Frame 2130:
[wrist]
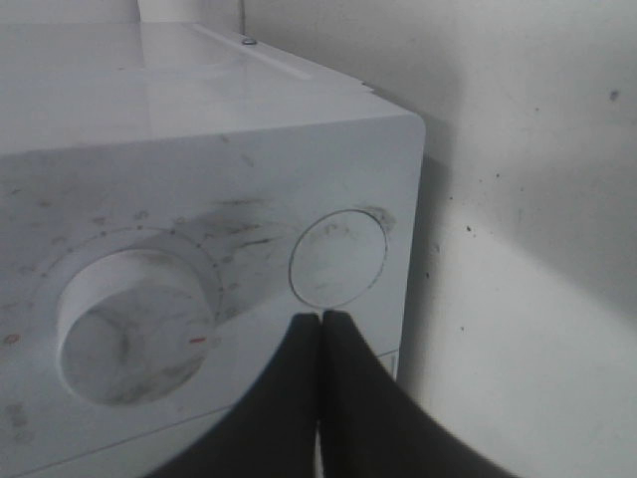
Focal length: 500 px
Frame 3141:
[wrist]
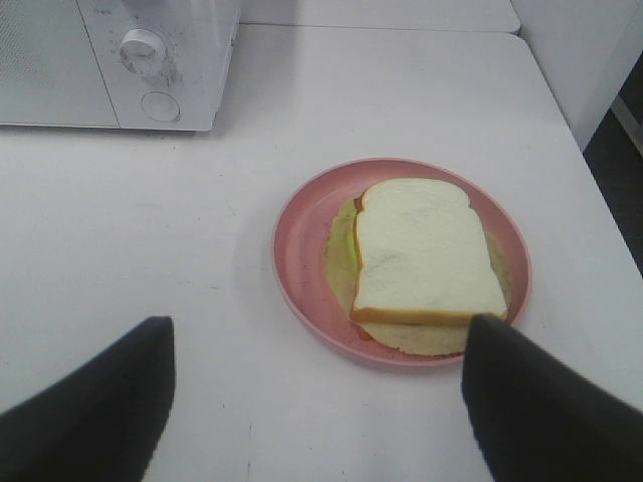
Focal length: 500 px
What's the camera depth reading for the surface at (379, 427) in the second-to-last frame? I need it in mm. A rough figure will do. 72 mm from the camera.
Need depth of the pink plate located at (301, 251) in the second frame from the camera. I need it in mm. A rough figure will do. The depth is 429 mm.
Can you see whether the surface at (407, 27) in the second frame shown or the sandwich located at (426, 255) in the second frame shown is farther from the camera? The farther one is the surface at (407, 27) in the second frame shown.
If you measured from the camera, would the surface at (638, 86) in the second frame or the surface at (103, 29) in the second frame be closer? The surface at (103, 29) in the second frame is in front.
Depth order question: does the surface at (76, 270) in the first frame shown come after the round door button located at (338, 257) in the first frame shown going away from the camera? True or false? False.
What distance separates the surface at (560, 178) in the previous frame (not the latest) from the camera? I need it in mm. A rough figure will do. Depth: 133 mm.
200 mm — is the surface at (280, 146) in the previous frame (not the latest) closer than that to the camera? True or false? True.
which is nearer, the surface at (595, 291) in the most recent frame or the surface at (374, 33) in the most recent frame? It's the surface at (595, 291) in the most recent frame.
